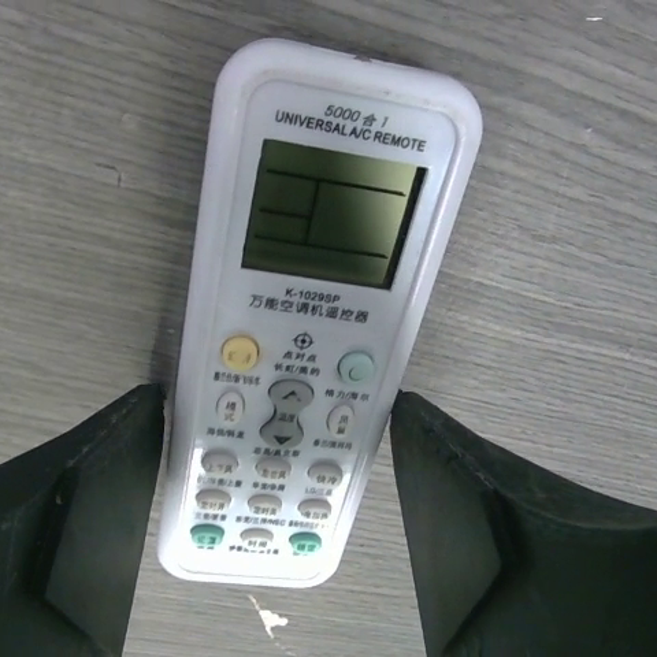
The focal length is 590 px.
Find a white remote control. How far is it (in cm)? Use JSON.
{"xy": [342, 133], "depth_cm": 10.5}
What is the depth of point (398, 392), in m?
0.142
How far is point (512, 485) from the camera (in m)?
0.085
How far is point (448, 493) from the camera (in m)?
0.097
